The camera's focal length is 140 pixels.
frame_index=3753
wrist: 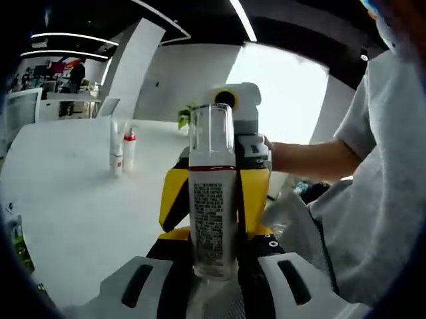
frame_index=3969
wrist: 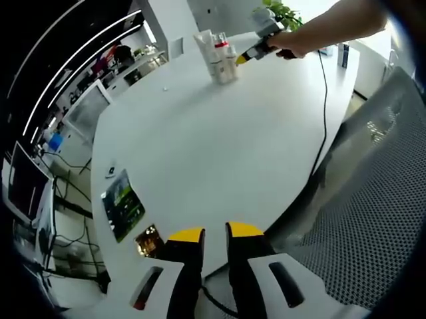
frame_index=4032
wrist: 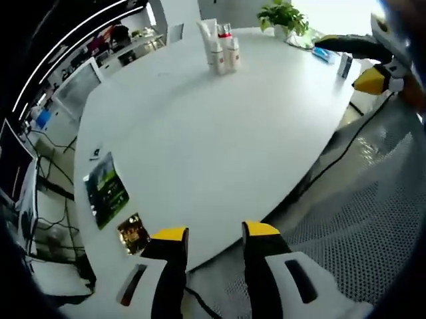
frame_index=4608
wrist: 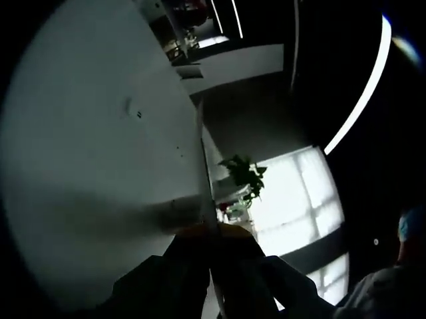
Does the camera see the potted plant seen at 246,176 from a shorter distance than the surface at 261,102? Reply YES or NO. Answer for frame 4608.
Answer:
YES.
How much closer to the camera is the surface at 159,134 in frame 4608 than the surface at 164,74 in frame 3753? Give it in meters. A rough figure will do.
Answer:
2.5 meters.
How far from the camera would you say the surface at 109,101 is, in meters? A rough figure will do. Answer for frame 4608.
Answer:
0.2 meters.
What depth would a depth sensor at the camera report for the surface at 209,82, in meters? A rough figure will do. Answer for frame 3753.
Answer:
2.5 meters.
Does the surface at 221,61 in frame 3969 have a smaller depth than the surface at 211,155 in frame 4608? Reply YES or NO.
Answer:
YES.
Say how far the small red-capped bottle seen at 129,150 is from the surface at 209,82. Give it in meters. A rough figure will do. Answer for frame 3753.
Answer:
2.6 meters.
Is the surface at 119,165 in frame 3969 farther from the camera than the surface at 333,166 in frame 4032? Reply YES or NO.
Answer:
YES.
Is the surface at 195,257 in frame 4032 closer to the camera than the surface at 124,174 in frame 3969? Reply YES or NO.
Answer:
YES.
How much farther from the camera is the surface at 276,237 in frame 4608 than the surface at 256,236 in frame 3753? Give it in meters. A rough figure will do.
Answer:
1.9 meters.
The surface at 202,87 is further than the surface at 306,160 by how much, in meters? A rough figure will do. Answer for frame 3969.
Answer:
0.2 meters.
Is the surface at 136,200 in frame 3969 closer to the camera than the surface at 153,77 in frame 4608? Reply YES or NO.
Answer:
YES.
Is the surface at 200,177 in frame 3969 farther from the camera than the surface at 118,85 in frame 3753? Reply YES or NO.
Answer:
NO.
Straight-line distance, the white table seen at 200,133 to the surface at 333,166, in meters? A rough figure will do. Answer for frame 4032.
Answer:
0.3 meters.
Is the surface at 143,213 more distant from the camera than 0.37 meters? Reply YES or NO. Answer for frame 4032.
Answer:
NO.
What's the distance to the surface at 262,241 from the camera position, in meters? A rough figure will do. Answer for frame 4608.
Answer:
2.0 meters.
